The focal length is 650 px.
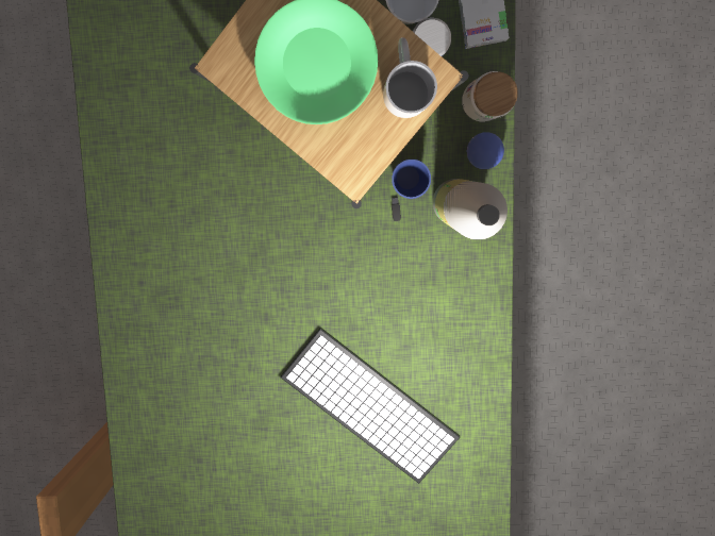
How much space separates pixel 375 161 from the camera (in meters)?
0.957

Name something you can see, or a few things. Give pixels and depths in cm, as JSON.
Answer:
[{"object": "bottle", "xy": [470, 207], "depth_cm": 96.6}, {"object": "plate", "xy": [316, 61], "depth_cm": 93.0}, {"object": "mug", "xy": [409, 85], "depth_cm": 93.6}, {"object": "ball", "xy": [485, 150], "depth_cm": 115.8}]

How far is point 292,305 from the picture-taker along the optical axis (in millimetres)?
1271

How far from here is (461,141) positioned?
1220 millimetres

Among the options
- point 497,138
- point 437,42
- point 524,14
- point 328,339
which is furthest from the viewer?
point 524,14

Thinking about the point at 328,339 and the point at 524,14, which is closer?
the point at 328,339

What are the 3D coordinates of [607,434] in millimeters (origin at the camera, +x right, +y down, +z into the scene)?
(793, 530, 2087)

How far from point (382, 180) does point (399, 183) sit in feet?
0.108

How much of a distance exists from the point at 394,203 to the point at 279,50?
40.5 cm

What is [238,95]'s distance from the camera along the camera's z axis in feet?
3.087

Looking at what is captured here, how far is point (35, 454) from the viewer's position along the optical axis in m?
2.095

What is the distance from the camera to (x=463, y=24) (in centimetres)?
117.3

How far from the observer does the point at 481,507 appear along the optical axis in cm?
134.2

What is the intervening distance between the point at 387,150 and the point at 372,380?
0.511 metres

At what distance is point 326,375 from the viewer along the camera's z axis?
1277 mm

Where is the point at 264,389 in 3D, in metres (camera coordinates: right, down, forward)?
(-0.188, 0.246, 1.299)

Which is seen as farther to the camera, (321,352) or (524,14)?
(524,14)

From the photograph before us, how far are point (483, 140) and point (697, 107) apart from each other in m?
1.106
